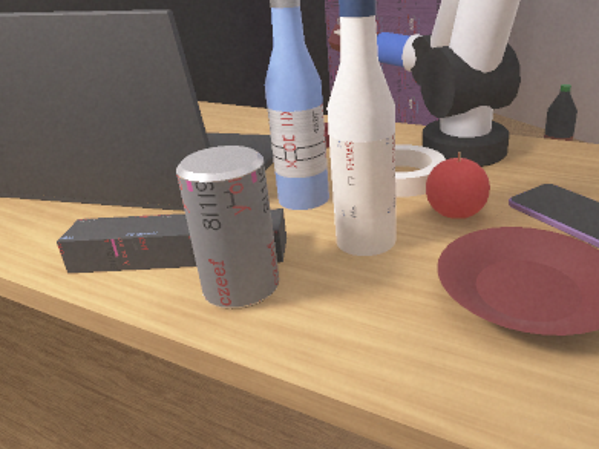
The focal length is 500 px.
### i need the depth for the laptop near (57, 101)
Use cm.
~54.8 cm

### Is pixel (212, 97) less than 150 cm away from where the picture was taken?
no

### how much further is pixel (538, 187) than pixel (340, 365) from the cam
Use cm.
~19.0 cm

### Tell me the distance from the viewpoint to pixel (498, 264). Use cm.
~43.6 cm

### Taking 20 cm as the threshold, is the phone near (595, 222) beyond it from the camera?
yes

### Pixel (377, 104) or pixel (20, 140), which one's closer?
pixel (377, 104)

